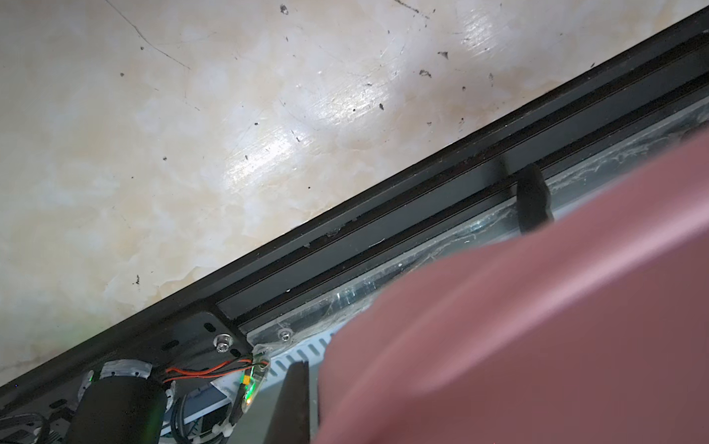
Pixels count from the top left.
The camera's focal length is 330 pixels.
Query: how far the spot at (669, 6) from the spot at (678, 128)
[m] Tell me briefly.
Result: Close to 0.085m.
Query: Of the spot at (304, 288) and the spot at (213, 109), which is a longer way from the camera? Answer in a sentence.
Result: I'd go with the spot at (304, 288).
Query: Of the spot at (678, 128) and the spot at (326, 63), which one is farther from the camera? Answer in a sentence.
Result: The farther one is the spot at (678, 128).
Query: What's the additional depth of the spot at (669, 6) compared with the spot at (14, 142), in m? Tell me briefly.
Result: Just about 0.058m.
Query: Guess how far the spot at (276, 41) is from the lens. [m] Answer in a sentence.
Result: It's 0.170m away.
